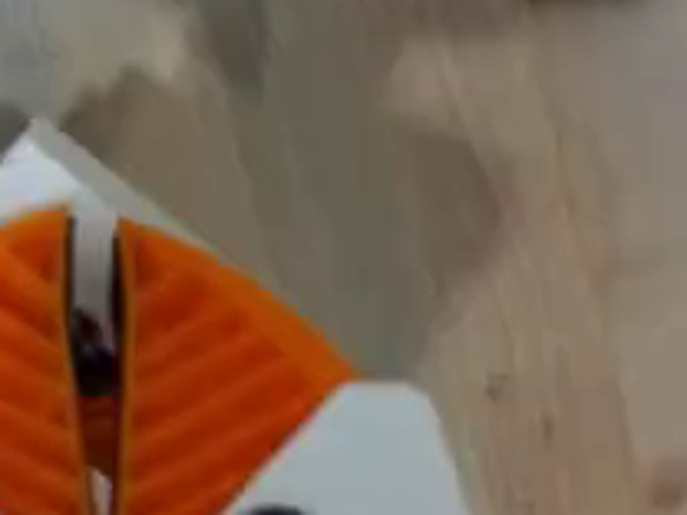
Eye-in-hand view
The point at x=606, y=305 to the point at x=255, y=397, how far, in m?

0.272 meters

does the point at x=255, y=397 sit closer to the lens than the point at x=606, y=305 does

yes

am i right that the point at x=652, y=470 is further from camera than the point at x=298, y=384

yes

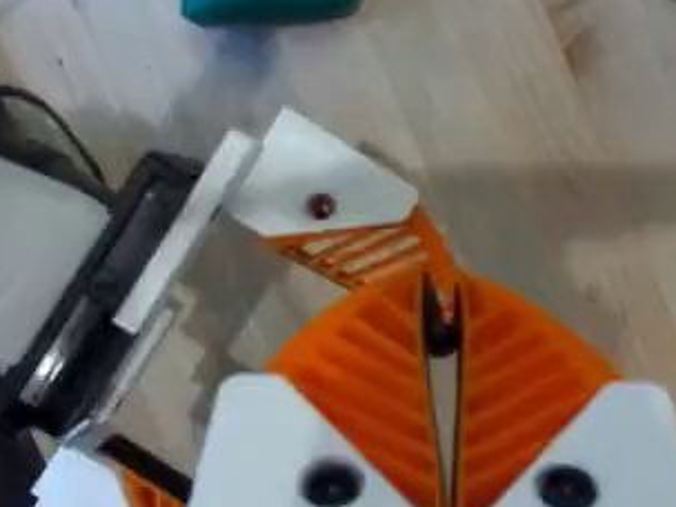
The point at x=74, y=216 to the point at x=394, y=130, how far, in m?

0.221 meters

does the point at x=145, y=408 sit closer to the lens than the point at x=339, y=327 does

no

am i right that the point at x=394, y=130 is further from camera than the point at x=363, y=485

yes

